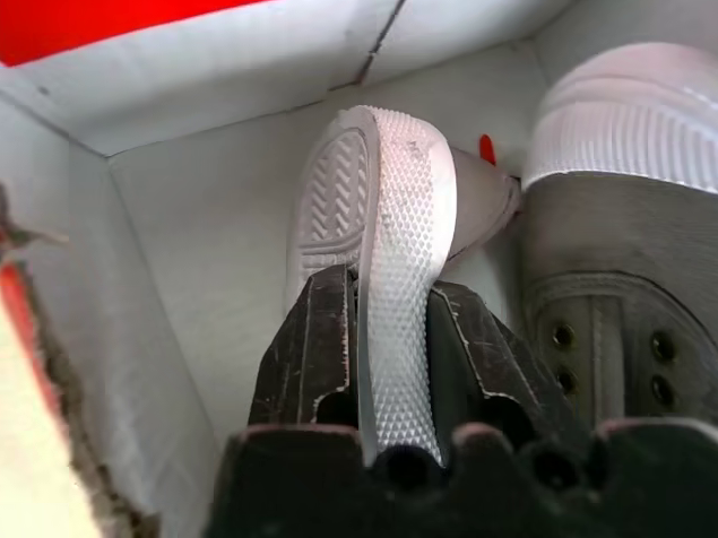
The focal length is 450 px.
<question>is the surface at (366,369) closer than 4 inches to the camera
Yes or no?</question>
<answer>yes</answer>
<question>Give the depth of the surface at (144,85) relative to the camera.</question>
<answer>4 inches</answer>
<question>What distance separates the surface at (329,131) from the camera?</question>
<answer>5 inches</answer>
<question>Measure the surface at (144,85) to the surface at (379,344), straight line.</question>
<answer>4 inches</answer>
